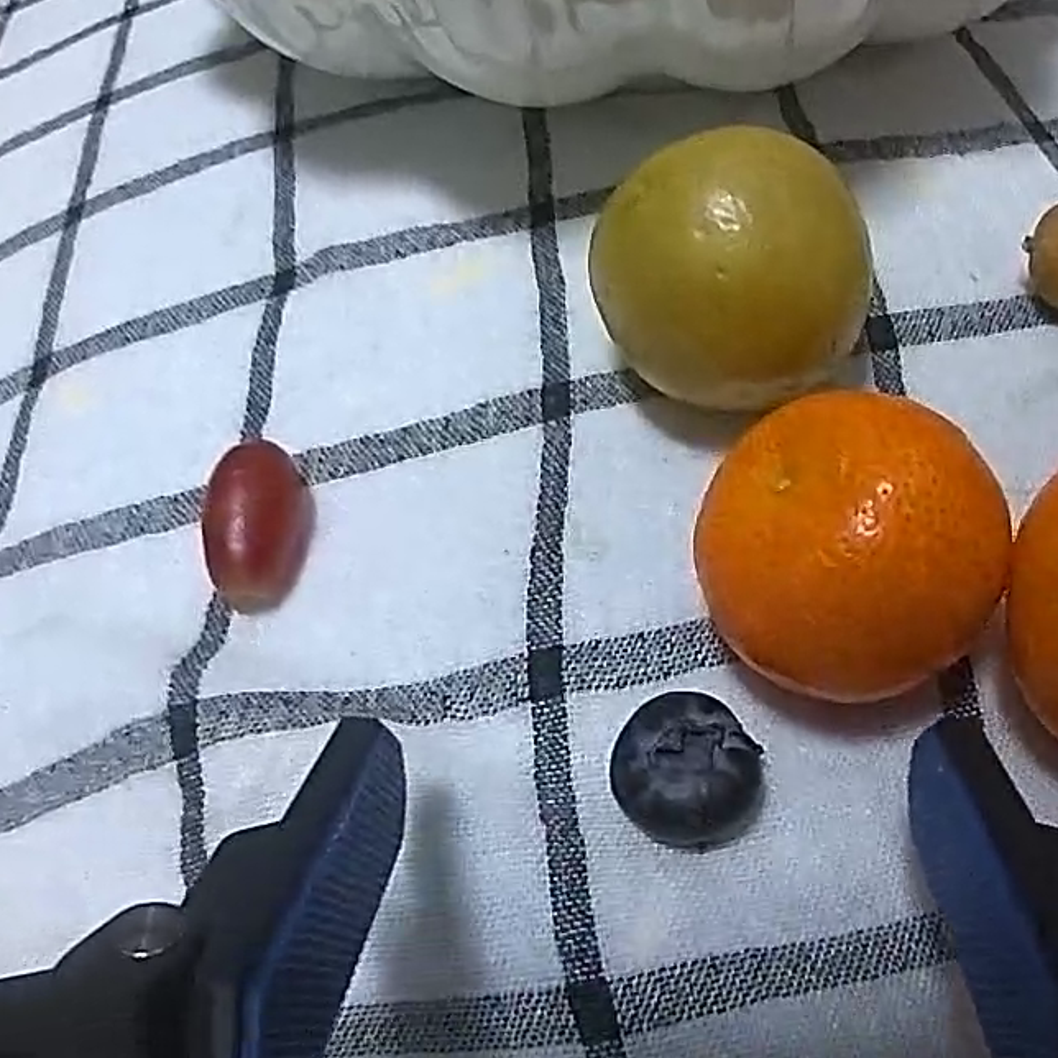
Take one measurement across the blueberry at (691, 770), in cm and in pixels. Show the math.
Actual span ≈ 2.1 cm
Opposite edges: (636, 826), (739, 723)
Span in pixels = sqrt((739 - 636)^2 + (826 - 723)^2) = 146 px
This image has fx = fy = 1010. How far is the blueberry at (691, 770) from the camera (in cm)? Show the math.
Depth = focal length * actual span / span in pixels = 1010 * 2.1 / 146 = 14.5 cm
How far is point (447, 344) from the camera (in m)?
0.198
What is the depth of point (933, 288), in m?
0.197
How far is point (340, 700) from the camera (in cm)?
15.5
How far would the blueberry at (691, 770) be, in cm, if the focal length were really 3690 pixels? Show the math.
Depth = focal length * actual span / span in pixels = 3690 * 2.1 / 146 = 53.1 cm
